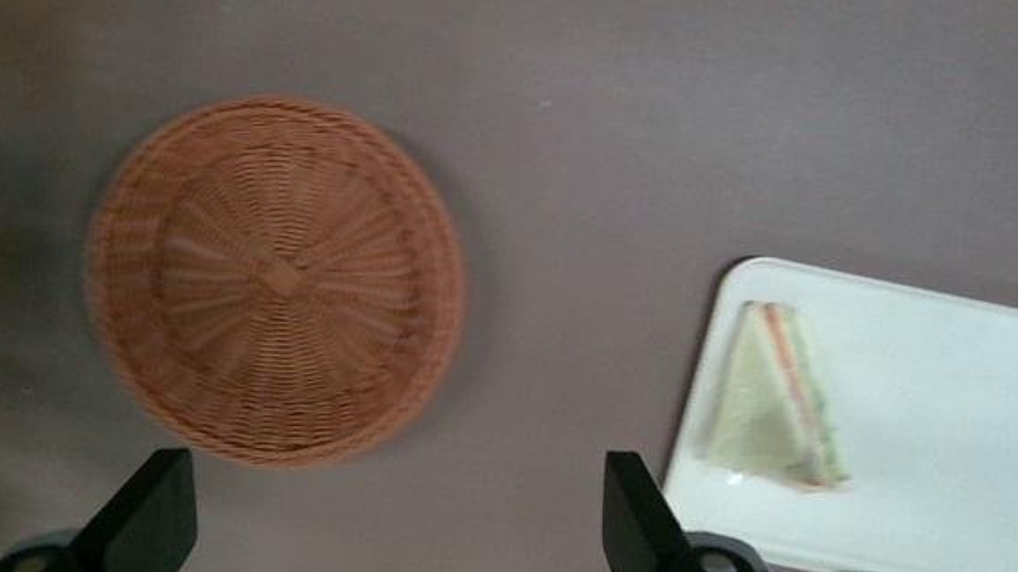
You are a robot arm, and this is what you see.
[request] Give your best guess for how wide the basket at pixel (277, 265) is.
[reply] 296 millimetres
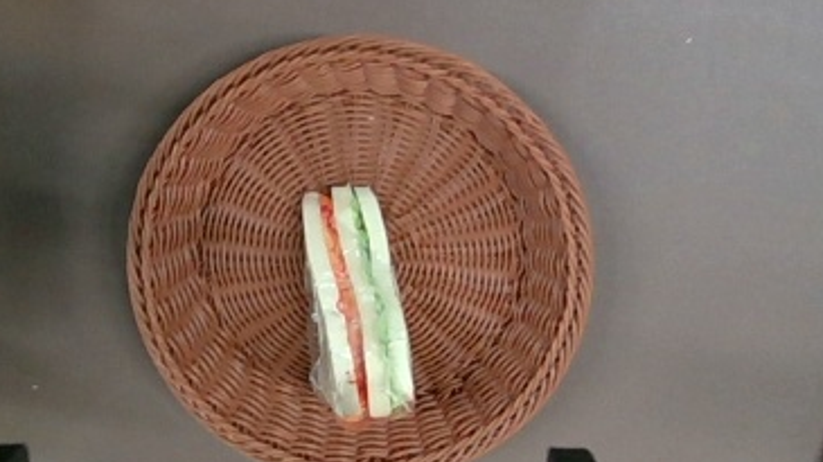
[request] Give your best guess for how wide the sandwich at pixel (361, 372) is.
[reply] 50 millimetres
